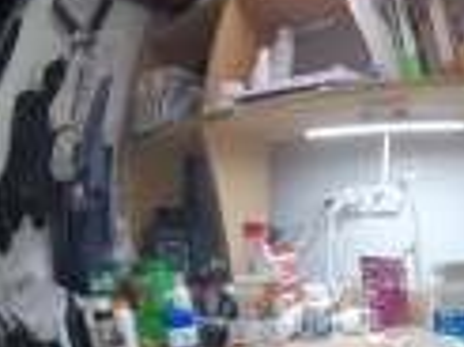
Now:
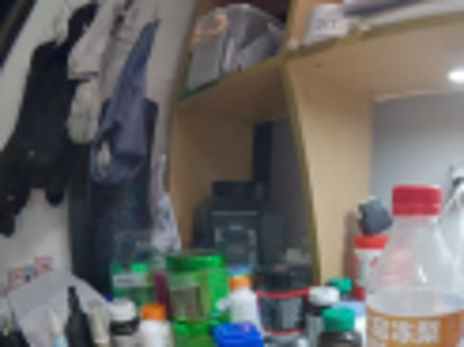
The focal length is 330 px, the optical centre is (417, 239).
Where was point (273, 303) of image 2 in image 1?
[201, 296]
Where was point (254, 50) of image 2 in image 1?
[182, 105]
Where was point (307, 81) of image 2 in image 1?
[218, 135]
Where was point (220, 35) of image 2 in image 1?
[157, 94]
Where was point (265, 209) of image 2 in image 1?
[194, 228]
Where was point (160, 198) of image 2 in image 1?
[116, 220]
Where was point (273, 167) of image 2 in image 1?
[199, 192]
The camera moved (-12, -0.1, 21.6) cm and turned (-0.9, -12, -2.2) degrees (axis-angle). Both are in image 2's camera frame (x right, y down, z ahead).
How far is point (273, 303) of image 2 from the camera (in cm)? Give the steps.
Same point in image 1: (201, 296)
Lens distortion: too large to triangulate
Depth by eye ≈ 47.4 cm
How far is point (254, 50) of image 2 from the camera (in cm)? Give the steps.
Same point in image 1: (182, 105)
Lens distortion: too large to triangulate
Depth by eye ≈ 49.2 cm
